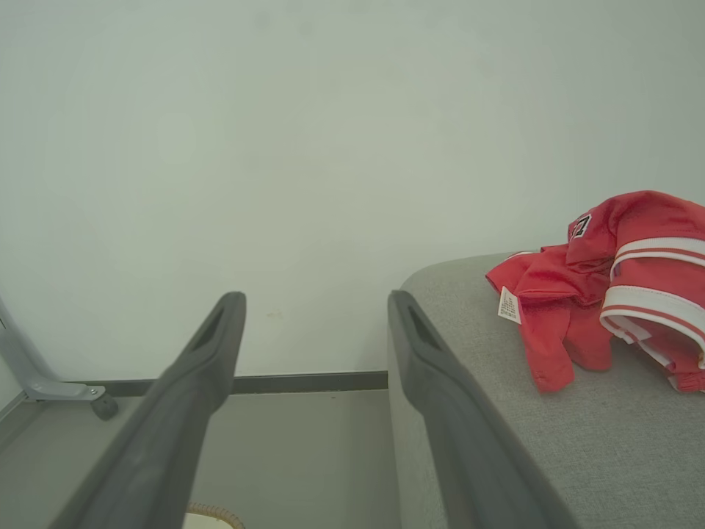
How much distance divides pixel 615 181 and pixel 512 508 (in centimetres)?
68.3

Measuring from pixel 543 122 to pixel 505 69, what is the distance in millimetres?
97

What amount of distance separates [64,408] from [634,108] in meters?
1.306

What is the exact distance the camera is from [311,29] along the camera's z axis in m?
0.528

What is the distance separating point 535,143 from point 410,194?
19.9 cm

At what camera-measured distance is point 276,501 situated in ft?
1.913

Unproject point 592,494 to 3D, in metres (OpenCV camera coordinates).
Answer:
(0.161, 0.154, 0.233)

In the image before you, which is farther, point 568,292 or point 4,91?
point 4,91

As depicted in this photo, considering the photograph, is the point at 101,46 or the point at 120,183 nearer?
the point at 101,46

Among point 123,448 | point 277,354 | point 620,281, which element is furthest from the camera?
point 277,354

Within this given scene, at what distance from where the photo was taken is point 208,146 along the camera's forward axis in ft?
1.977

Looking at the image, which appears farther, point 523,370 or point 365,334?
point 365,334

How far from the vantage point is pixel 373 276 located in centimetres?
68.7

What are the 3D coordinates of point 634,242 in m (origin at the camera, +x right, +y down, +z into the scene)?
(0.226, -0.017, 0.300)

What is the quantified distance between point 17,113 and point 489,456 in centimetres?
85.6

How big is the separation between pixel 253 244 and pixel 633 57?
64.1cm

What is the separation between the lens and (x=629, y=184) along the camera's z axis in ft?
1.941

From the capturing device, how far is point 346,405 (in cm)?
77.0

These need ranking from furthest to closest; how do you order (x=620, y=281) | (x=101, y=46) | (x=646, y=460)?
(x=101, y=46) > (x=620, y=281) > (x=646, y=460)

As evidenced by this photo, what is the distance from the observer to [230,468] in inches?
25.51

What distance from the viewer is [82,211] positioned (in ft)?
2.166

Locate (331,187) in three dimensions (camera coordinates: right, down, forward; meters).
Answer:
(-0.036, -0.129, 0.621)

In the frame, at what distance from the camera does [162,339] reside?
77.5 centimetres
